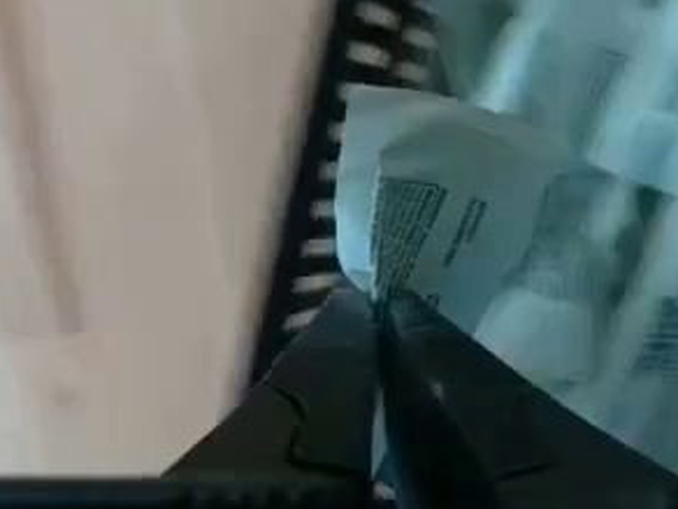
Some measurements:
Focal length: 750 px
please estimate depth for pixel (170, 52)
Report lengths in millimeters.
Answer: Looks like 180 millimeters.
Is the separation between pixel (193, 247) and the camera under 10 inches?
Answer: Yes.
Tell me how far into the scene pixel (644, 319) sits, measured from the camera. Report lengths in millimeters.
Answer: Somewhere near 111 millimeters.
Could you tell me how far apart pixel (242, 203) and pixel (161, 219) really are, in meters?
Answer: About 0.022 meters.
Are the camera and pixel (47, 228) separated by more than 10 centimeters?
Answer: Yes.
